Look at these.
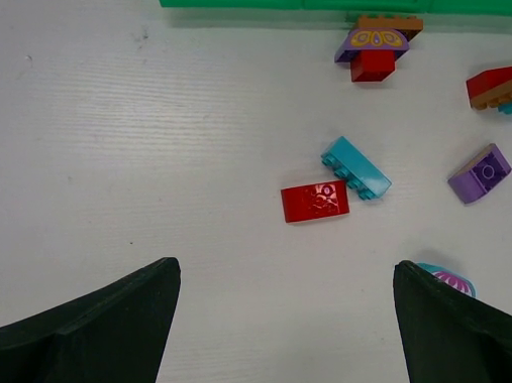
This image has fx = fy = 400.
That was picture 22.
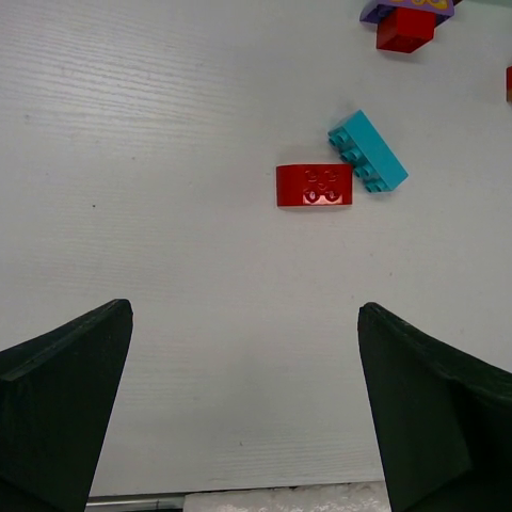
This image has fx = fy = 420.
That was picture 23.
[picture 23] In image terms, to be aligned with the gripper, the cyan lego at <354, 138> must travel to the left.
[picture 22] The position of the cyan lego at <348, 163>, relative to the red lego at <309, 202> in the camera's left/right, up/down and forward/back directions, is 0.034 metres to the right, 0.034 metres up and 0.007 metres back.
